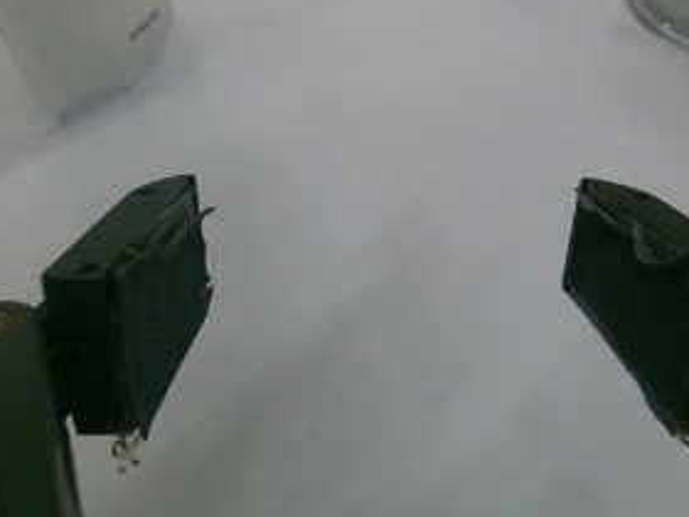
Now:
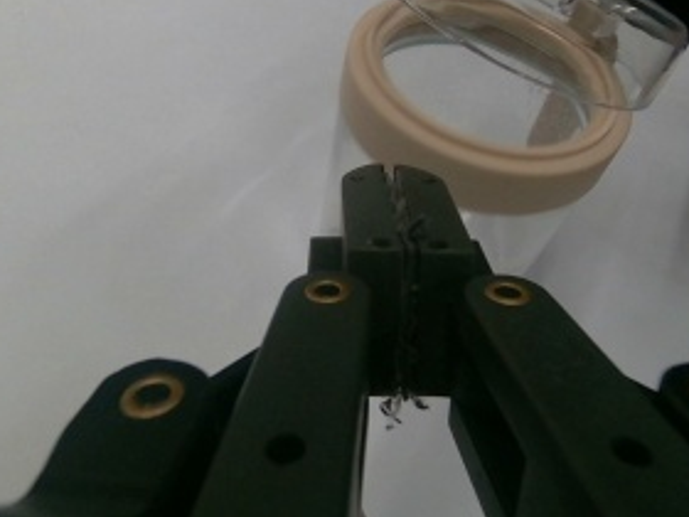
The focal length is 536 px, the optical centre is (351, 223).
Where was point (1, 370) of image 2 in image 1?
out of view
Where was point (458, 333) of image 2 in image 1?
on the gripper
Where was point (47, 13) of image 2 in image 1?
out of view
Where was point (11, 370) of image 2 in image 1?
[427, 0]
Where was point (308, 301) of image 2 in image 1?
on the gripper
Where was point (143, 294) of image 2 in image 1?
out of view
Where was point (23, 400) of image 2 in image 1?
[437, 15]
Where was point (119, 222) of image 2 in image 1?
out of view
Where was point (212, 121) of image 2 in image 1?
out of view
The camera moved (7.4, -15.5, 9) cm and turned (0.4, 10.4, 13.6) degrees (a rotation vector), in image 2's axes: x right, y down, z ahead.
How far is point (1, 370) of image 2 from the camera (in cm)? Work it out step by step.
In image 1: out of view, so can't triangulate
Estimated depth ≈ 17.2 cm
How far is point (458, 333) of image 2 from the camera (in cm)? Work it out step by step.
In image 1: it moves with the camera, so can't triangulate
Estimated depth ≈ 8.0 cm
